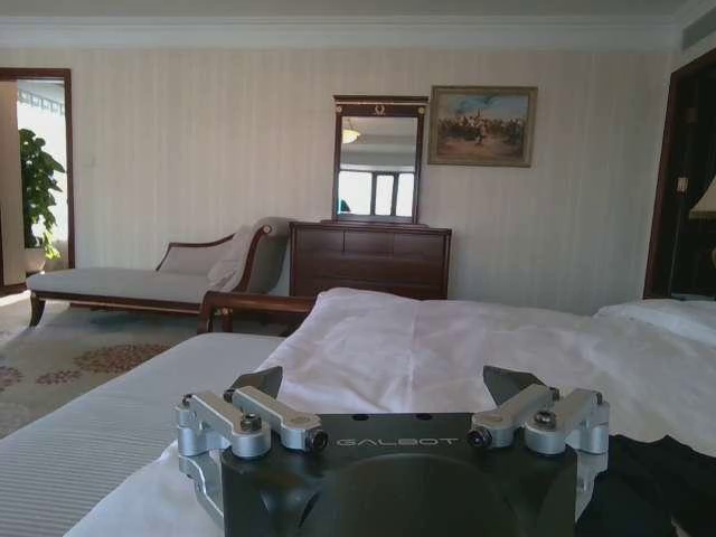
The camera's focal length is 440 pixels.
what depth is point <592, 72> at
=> 326.5 cm
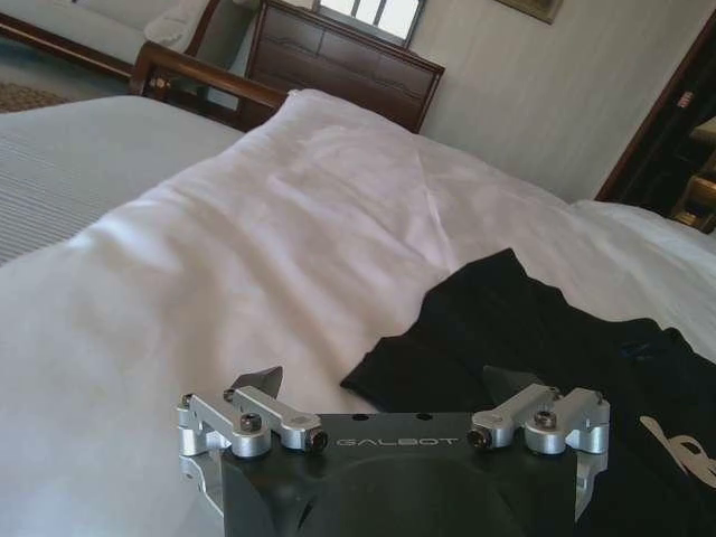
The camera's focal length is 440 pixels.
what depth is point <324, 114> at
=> 105.7 cm
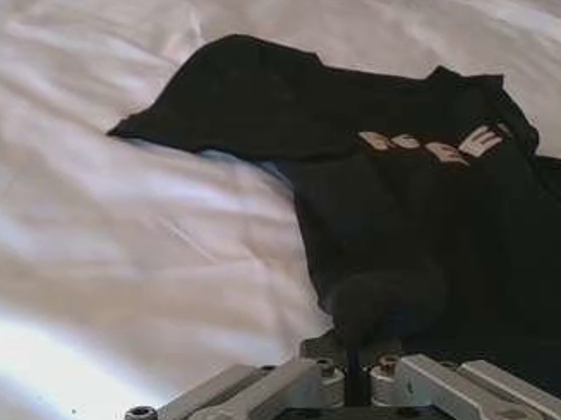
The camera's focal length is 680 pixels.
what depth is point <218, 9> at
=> 96.9 cm
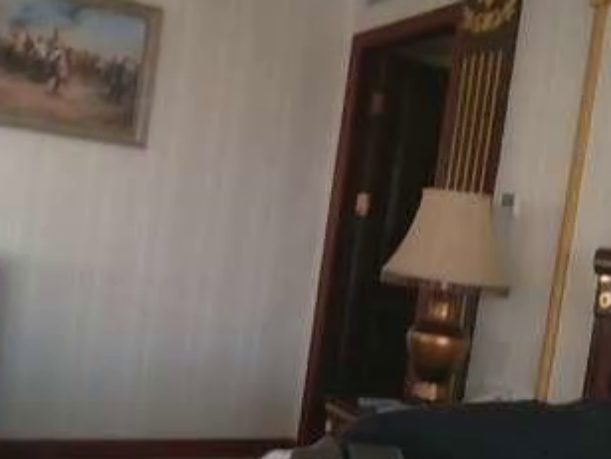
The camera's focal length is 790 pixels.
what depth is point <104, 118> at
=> 328.3 cm
